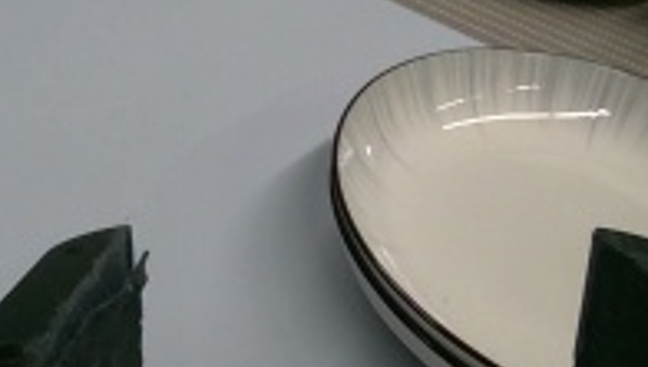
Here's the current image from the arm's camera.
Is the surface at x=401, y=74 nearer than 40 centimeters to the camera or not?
yep
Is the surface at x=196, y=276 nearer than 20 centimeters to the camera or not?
nope
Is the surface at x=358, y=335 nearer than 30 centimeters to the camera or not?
yep
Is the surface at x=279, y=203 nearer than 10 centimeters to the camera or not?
nope
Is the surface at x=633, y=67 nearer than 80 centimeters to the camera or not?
yep
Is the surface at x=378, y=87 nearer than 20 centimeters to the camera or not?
nope
